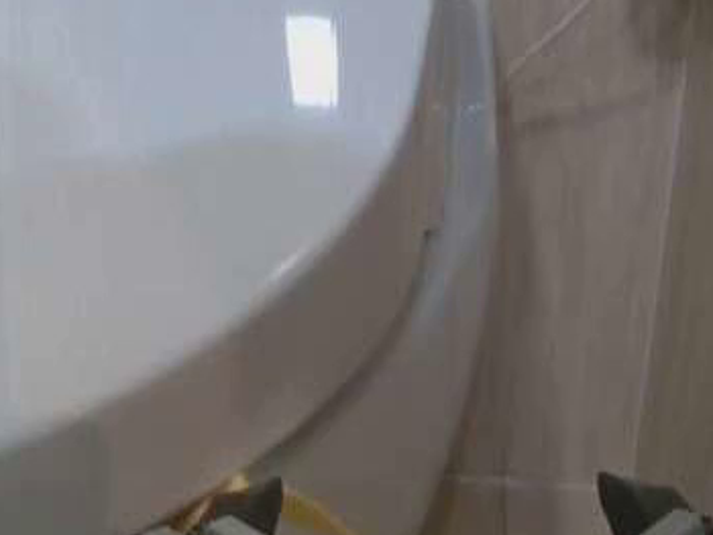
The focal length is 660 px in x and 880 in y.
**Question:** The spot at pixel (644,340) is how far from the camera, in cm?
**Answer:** The camera is 75.3 centimeters from the spot at pixel (644,340).

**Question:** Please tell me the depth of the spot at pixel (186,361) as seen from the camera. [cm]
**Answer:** Approximately 21.8 centimeters.

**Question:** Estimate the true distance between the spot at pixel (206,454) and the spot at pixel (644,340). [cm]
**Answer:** Roughly 65.6 centimeters.

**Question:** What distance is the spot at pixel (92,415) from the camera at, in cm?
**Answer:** Looks like 19.9 centimeters.

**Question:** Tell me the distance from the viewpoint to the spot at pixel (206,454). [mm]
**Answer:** The depth is 228 millimeters.

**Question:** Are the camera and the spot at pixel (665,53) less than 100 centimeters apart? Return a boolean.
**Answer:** True

